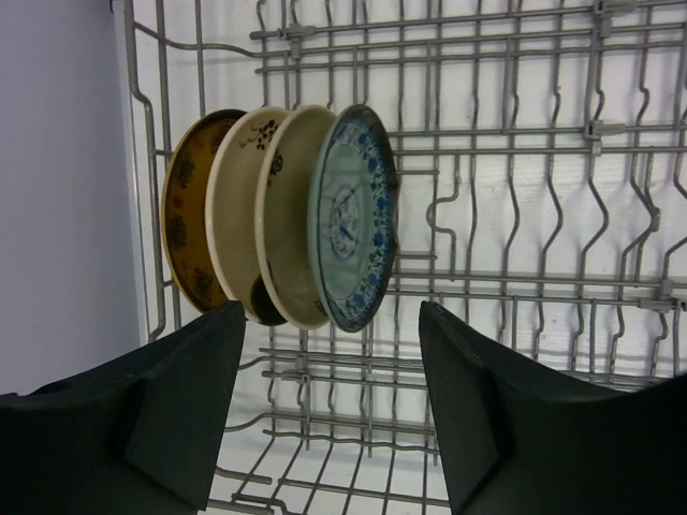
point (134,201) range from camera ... 408 millimeters
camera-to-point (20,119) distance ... 319 millimeters
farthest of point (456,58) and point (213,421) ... point (456,58)
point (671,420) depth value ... 38 millimeters
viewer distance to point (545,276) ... 332 millimeters
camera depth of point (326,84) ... 342 millimeters
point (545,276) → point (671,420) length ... 320 millimeters
